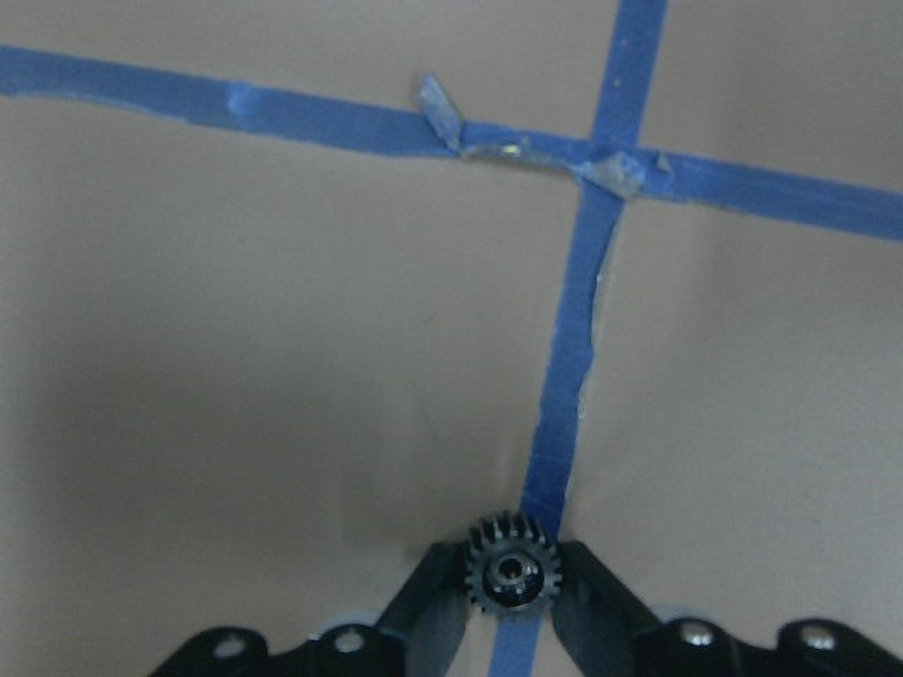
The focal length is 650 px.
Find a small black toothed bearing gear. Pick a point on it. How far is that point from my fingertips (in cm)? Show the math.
Where the fingertips would meet: pixel (506, 575), depth ≈ 16.0 cm
Small black toothed bearing gear: pixel (512, 556), depth ≈ 14.6 cm
Forward = object depth − fingertip depth = 14.6 − 16.0 = -1.4 cm
Right of the fingertips ≈ 0.0 cm
Down from the fingertips ≈ -0.9 cm
Total distance = √(forward² + right² + down²) = √((-1.4)² + 0.0² + (-0.9)²) = 1.7 cm
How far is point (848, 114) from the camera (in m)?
0.14
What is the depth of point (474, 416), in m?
0.15
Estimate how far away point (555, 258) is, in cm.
14.6
